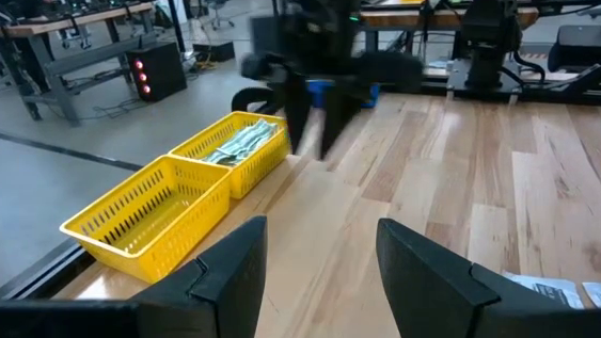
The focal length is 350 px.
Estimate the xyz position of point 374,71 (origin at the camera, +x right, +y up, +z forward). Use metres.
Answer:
(0.061, 0.080, 0.289)

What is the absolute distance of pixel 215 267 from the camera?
0.233 feet

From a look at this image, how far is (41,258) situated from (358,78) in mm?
1923

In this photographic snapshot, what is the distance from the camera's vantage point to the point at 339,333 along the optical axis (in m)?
0.277

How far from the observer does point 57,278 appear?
34.3 cm

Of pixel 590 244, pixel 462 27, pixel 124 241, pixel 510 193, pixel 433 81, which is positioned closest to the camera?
pixel 590 244

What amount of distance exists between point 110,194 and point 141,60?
3358 millimetres

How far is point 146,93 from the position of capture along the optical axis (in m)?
3.446

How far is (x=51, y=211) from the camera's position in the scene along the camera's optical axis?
6.397ft

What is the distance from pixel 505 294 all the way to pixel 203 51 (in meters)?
4.884

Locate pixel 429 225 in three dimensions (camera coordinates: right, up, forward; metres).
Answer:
(0.142, -0.062, 0.381)

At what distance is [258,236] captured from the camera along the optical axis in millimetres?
90

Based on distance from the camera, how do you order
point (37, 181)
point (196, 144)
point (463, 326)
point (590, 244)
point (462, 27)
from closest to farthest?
point (463, 326), point (590, 244), point (196, 144), point (462, 27), point (37, 181)

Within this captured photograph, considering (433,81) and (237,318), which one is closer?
(237,318)

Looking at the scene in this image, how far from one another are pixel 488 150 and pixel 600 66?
0.292m

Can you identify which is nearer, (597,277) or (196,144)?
(597,277)

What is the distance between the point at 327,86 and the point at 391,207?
0.582 ft

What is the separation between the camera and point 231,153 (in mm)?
485

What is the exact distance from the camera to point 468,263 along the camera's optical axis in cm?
7.5

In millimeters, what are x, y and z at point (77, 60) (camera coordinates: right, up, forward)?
(-1959, 955, 3008)

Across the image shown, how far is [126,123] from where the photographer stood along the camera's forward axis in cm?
304.5

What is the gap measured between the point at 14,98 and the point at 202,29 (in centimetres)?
264.3

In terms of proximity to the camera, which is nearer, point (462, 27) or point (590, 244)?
point (590, 244)
